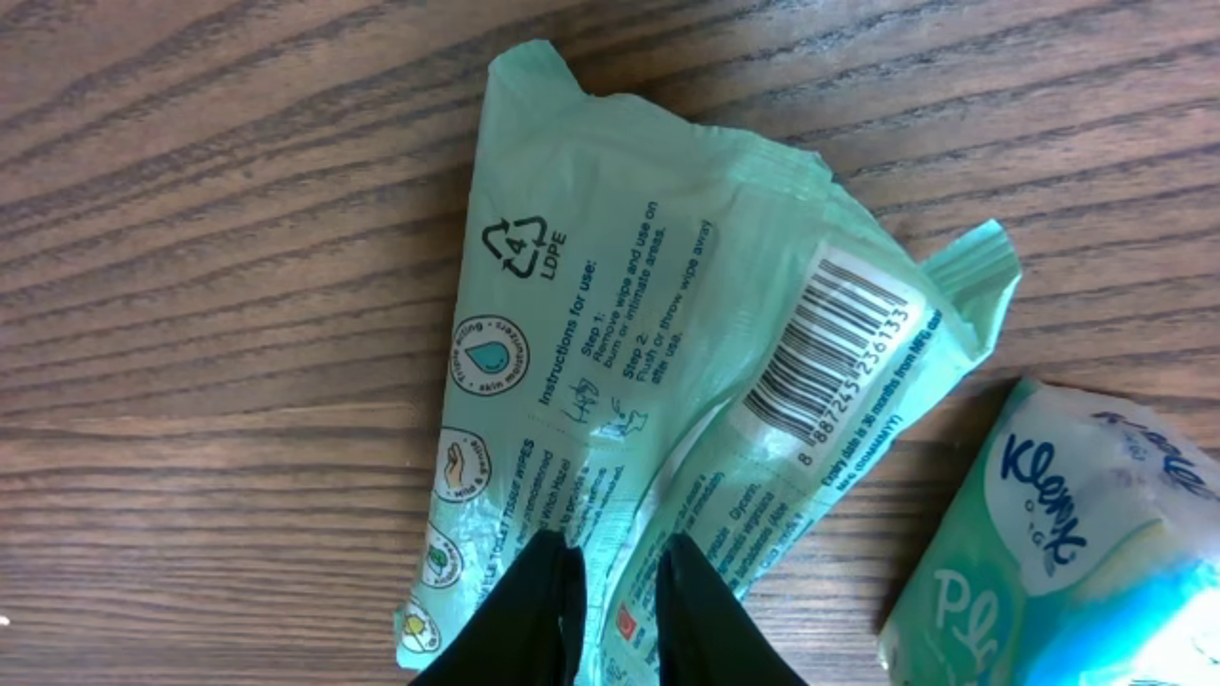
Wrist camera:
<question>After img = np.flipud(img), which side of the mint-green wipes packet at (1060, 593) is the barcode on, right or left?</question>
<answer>left</answer>
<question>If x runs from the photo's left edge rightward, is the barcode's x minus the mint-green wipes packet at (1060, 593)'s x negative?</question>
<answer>yes</answer>
